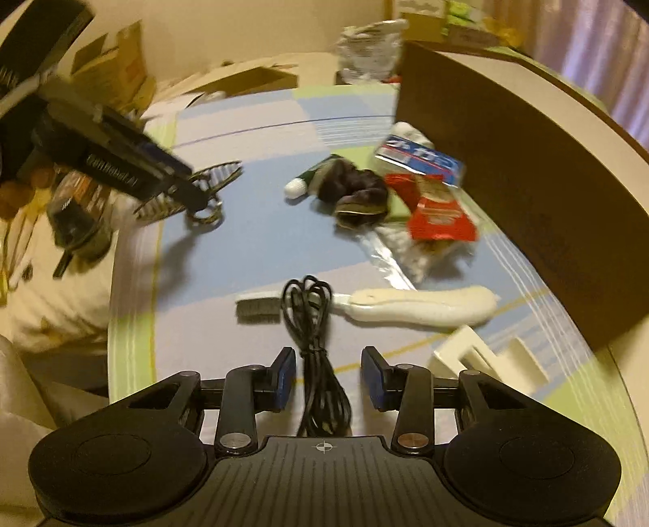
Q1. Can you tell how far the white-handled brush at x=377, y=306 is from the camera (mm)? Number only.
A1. 175

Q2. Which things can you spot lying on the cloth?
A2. Brush, black cable, hair claw clip, dark scrunchie-like bundle, small packets, white plastic piece

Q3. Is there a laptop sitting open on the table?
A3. No, there is no laptop on the table.

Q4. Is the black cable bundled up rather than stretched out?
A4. Yes, the black cable is gathered into a bundle.

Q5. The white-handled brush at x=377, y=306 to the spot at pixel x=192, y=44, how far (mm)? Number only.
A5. 1670

